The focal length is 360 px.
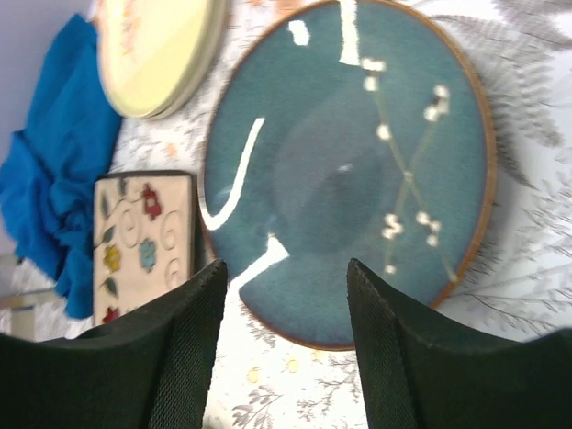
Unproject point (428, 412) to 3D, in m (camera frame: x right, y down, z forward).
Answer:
(0.026, 0.036, 0.064)

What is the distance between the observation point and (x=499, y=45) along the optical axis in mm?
185

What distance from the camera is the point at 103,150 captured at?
449mm

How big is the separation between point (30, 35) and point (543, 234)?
25.70 inches

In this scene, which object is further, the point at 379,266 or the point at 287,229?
the point at 287,229

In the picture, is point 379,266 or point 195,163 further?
point 195,163

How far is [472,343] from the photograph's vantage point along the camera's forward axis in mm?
64

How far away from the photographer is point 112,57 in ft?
1.378

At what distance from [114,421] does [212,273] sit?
6.5 centimetres

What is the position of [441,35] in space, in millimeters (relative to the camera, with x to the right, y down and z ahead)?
(76, -87, 174)

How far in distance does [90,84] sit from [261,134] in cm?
31.2

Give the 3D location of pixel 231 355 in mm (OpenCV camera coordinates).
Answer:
(-48, 126, 319)

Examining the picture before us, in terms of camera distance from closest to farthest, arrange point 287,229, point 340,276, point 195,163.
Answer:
point 340,276, point 287,229, point 195,163

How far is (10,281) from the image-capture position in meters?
0.772

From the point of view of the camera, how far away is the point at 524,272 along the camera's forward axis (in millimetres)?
178

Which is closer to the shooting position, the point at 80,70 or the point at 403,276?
the point at 403,276

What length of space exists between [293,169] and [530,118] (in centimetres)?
14.5

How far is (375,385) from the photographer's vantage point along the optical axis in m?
0.098

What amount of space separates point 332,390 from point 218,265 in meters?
0.169

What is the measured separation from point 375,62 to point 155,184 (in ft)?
0.813

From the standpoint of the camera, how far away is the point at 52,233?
476 mm

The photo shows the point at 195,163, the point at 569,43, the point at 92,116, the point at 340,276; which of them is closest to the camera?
the point at 569,43

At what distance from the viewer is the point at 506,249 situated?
0.600 feet
